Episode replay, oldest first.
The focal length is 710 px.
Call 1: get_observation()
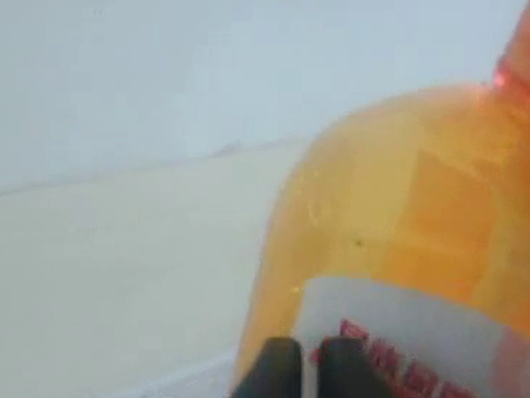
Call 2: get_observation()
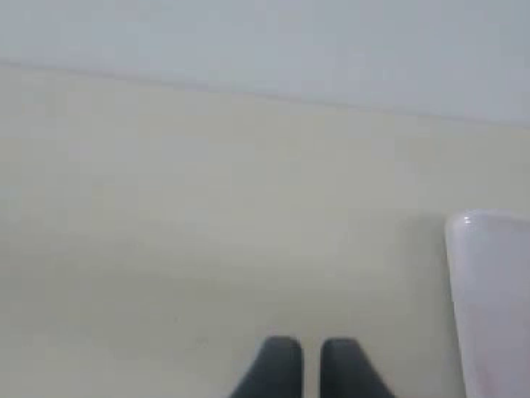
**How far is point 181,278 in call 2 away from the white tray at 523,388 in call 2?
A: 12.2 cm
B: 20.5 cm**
B

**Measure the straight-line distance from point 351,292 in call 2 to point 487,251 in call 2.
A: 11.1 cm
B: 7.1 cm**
A

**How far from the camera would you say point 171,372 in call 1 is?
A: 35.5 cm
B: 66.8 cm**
A

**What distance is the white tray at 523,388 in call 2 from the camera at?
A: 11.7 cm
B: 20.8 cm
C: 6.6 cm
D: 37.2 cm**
D

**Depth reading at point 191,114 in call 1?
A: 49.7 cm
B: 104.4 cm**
A

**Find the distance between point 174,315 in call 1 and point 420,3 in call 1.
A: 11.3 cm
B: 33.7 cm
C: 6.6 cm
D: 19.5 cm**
B

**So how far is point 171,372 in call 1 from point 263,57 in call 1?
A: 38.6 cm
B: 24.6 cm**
B

